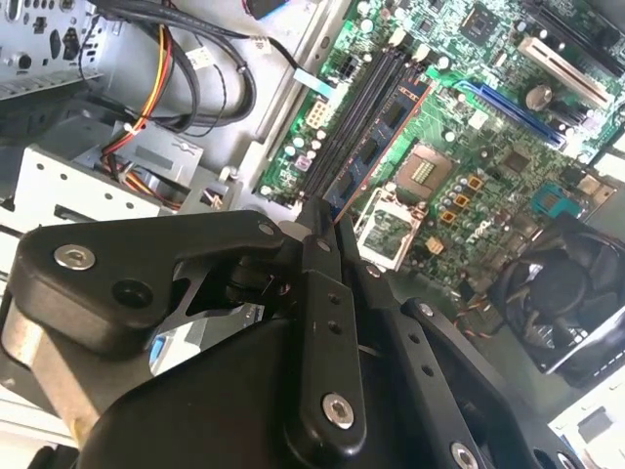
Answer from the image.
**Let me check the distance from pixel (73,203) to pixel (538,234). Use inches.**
Best guess: 13.2 inches.

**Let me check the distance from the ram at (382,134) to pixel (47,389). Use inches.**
Best guess: 4.8 inches.

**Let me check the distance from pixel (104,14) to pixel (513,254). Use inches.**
Best guess: 15.3 inches.

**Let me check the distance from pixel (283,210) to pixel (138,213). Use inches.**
Best guess: 7.2 inches.

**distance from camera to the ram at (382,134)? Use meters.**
Roughly 0.142 meters from the viewpoint.

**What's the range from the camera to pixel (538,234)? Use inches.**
Roughly 12.7 inches.

